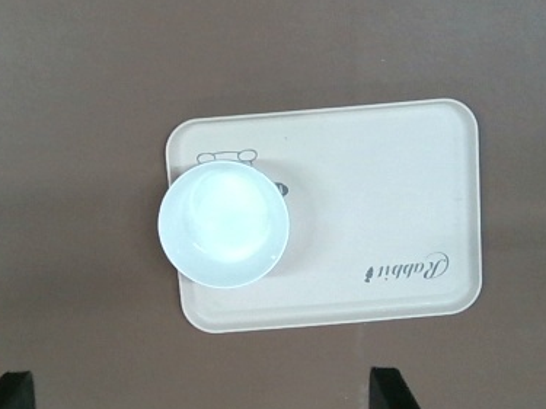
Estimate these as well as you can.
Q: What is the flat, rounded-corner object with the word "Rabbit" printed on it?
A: It is a white or cream tray.
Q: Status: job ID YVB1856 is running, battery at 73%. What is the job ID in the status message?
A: The job ID is YVB1856.
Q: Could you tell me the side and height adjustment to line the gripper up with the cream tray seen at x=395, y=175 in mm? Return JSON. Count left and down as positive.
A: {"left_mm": -164, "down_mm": -18}
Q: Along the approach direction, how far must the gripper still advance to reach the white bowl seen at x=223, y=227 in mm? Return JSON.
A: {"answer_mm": 387}
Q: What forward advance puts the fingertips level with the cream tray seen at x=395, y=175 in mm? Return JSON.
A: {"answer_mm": 400}
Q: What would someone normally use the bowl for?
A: A bowl is normally used for holding food such as soup, rice or cereal.
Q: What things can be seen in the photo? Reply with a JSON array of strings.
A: ["bowl", "tray"]
